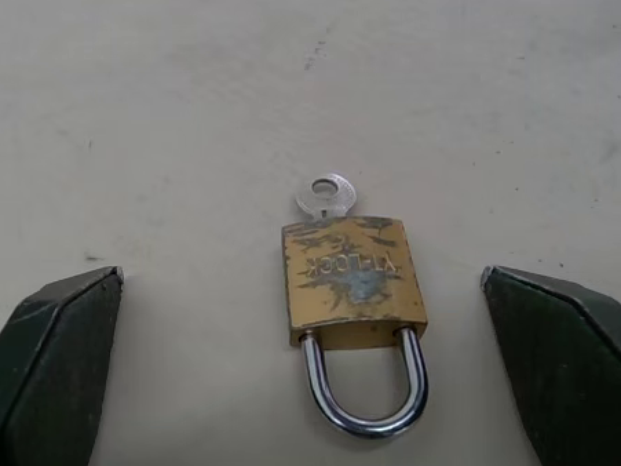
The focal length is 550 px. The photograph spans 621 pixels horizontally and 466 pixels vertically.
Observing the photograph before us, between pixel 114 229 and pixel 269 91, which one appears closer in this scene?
pixel 114 229

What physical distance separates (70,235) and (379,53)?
3.68 inches

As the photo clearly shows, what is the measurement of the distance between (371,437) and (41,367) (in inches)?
2.01

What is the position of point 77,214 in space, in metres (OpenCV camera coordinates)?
(-0.050, -0.004, 0.113)

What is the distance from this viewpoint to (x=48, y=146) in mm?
123

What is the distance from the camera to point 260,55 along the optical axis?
147 millimetres

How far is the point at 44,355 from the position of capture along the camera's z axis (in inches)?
2.51

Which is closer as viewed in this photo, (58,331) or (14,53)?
(58,331)

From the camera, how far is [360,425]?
8.7cm

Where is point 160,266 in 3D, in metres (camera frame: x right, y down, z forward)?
(-0.030, 0.007, 0.107)

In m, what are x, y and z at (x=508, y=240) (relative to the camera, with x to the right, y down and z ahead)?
(0.041, 0.002, 0.115)

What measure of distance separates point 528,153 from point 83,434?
11.1 cm

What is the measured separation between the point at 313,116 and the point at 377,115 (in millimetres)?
16

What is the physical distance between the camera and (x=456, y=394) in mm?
94

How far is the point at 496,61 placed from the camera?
0.491 feet

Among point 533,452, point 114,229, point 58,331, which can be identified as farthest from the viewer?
point 114,229

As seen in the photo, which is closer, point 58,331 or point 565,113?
point 58,331

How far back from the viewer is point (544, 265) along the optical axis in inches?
4.42

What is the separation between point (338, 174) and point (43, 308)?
72 mm

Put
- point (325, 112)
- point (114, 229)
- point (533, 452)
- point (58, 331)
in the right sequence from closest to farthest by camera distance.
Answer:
point (58, 331), point (533, 452), point (114, 229), point (325, 112)

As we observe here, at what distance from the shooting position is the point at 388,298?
9.5 centimetres

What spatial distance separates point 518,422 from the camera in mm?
92
